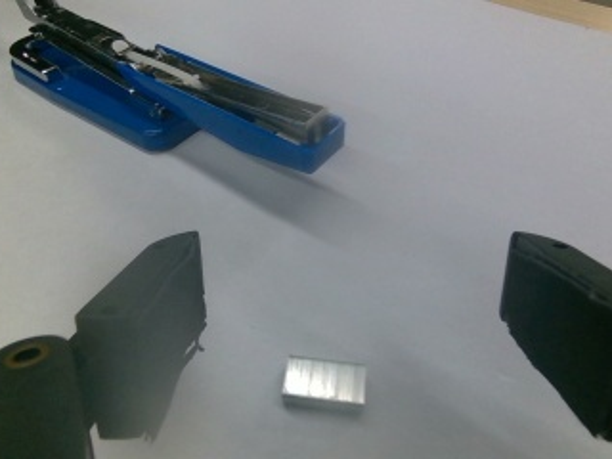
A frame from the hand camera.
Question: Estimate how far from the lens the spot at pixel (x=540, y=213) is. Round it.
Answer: Approx. 17 centimeters

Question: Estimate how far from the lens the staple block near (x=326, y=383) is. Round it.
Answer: Approx. 12 centimeters

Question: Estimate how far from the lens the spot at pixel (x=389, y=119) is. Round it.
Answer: Approx. 22 centimeters

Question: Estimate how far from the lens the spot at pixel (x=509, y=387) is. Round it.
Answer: Approx. 13 centimeters

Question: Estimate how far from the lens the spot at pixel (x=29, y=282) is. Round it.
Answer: Approx. 16 centimeters

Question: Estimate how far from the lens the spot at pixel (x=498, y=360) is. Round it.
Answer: Approx. 13 centimeters

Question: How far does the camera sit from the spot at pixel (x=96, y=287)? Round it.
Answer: Approx. 15 centimeters

